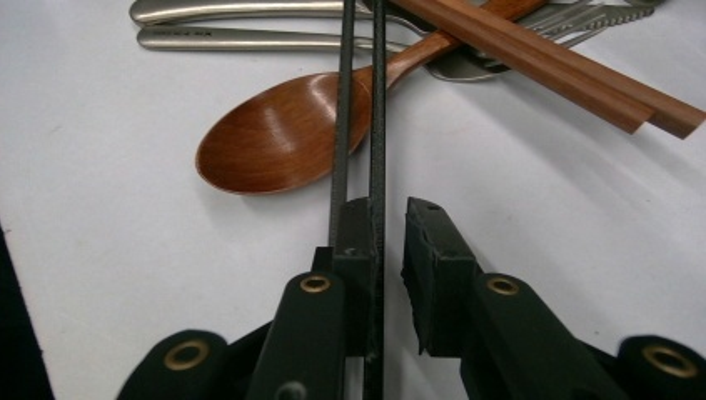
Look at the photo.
viewer distance to the black chopsticks at [379, 124] ... 112 millimeters
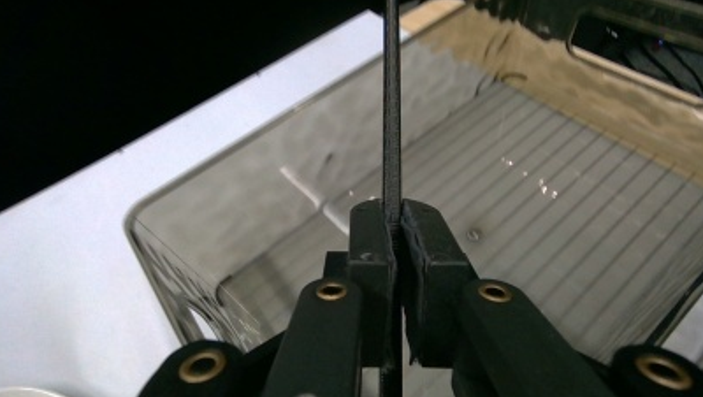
viewer distance to the surface at [542, 62] ... 253 millimeters
